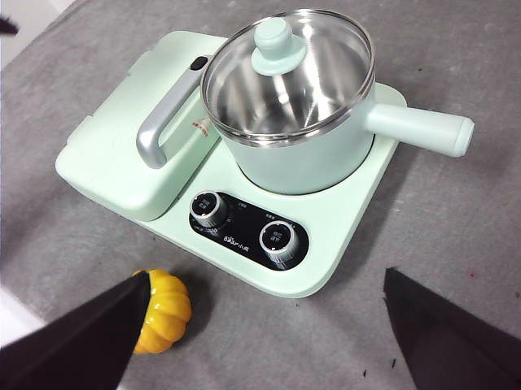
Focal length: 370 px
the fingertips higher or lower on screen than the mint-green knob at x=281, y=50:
lower
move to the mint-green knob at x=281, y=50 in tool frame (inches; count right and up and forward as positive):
0, 3, 9
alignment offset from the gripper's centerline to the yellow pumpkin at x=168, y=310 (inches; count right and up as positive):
-4, -6
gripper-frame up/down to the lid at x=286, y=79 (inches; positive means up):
2
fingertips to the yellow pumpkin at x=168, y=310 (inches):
10
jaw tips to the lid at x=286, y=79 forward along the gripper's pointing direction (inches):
9
